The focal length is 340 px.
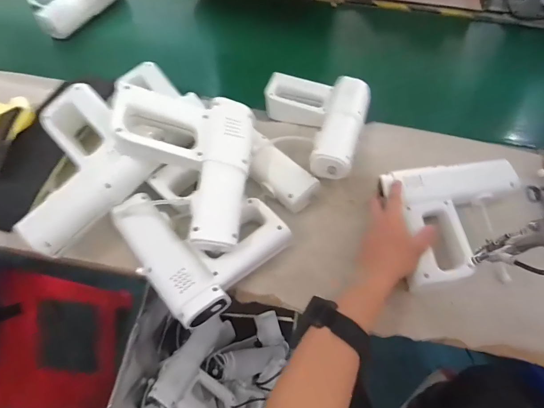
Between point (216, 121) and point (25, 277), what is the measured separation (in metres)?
0.651

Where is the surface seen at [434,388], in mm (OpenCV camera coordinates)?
(393, 440, 784)

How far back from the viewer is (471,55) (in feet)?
2.888

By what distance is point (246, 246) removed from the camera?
0.473m

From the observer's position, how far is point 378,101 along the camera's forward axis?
1.121 m

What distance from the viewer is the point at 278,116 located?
0.627 meters

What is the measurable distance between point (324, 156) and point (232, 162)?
5.43 inches

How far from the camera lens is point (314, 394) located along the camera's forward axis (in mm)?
332

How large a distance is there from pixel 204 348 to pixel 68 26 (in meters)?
0.811

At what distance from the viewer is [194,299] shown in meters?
0.440

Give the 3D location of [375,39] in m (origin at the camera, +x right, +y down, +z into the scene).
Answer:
(0.332, -0.521, 1.017)

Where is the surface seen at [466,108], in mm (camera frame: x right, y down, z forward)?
(603, -296, 973)

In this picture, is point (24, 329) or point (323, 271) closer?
point (323, 271)

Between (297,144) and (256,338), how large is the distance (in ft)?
2.308

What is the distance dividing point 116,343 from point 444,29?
1278mm

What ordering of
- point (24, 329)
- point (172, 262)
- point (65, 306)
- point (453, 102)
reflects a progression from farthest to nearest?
point (453, 102)
point (65, 306)
point (24, 329)
point (172, 262)

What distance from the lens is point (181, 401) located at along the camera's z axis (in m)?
0.785

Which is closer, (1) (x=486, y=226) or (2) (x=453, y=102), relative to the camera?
(1) (x=486, y=226)

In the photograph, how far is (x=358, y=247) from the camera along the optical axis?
1.594 feet

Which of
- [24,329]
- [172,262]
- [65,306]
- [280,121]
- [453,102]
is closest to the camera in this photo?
[172,262]

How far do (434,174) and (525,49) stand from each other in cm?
62.2

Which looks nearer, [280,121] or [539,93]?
[280,121]

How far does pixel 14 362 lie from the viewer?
2.556ft
